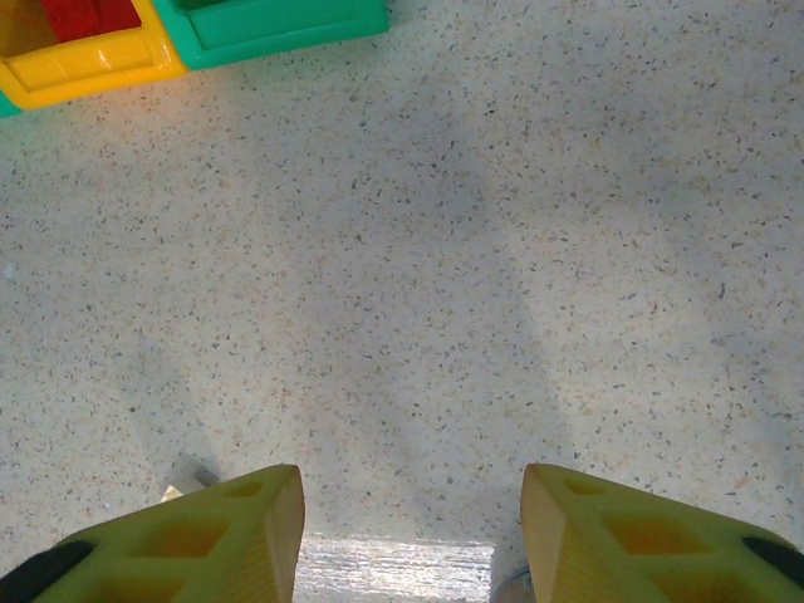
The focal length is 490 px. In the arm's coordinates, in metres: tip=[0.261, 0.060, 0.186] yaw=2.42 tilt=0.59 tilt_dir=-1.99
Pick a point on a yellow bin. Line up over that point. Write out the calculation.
Yellow bin: at (45, 72)
Going straight down, the gripper lands at: (475, 403)
Error right in the picture ≈ -0.244 m
Error up in the picture ≈ 0.197 m
Picture right, in the arm's axes = (cos(yaw), sin(yaw)) = (cos(2.42), sin(2.42)) = (-0.751, 0.661)
Picture up, in the arm's axes = (-sin(yaw), cos(yaw)) = (-0.661, -0.751)
Move = error right * picture right + error up * picture up = -0.244 * (-0.751, 0.661) + 0.197 * (-0.661, -0.751) = (0.053, -0.309) m
Goal = tip + move = (0.261, 0.060) + (0.053, -0.309) = (0.314, -0.249) m
Distance to move = sqrt(0.053^2 + (-0.309)^2) = 0.314 m
Lined up to begin with (within 0.02 m)? 0.314 >= 0.02, so no
